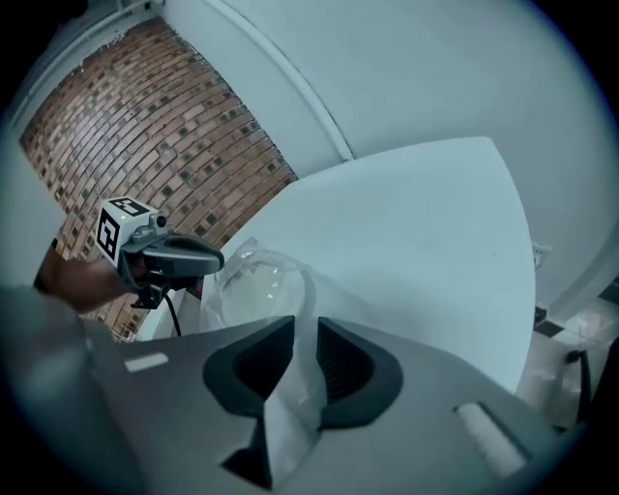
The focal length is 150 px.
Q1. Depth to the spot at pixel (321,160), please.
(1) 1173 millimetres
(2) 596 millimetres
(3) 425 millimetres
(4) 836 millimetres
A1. 2

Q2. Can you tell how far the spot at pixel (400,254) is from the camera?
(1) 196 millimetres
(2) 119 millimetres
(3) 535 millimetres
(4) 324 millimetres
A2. 2

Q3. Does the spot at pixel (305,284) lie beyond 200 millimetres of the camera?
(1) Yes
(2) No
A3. 2

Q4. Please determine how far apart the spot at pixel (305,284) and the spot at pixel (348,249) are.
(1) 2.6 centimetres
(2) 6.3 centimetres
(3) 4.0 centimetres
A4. 2

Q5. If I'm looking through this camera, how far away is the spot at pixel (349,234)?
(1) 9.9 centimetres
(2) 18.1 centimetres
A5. 2

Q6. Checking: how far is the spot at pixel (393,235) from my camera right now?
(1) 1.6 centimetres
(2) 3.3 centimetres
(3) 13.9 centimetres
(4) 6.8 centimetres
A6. 3

